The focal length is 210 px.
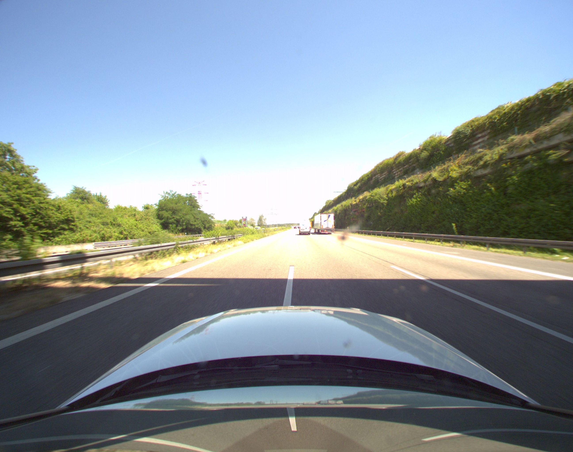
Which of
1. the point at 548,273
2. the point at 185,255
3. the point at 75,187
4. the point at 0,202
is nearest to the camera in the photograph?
the point at 548,273

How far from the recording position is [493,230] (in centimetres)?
1505

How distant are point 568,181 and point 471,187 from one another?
603 cm

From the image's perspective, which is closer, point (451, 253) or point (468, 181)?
point (451, 253)

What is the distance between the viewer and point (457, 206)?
60.9 feet

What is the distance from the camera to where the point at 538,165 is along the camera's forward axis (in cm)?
1284

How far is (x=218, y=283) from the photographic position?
230 inches

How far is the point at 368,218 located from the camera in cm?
4214

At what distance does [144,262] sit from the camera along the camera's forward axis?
846cm

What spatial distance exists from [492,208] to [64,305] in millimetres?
22063

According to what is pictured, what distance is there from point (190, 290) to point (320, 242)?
15725 mm

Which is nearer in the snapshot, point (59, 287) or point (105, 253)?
point (59, 287)

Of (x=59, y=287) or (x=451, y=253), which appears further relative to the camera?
(x=451, y=253)

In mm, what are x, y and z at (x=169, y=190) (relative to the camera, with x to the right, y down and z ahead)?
(-29849, -8386, 52771)

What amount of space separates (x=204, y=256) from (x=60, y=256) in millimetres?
5753

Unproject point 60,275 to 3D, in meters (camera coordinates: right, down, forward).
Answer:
(-6.74, 1.48, 6.28)

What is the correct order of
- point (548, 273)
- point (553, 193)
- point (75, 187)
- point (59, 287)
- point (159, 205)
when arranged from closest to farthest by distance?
point (59, 287)
point (548, 273)
point (553, 193)
point (75, 187)
point (159, 205)

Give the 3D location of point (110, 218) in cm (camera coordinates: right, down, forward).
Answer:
(-2957, -108, 3523)

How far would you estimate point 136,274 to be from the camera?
23.5 ft

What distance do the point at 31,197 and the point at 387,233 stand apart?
4094 centimetres

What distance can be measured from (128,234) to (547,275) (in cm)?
4573

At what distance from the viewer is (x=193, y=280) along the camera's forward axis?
6.20 metres

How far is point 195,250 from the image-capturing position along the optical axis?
12.6 m
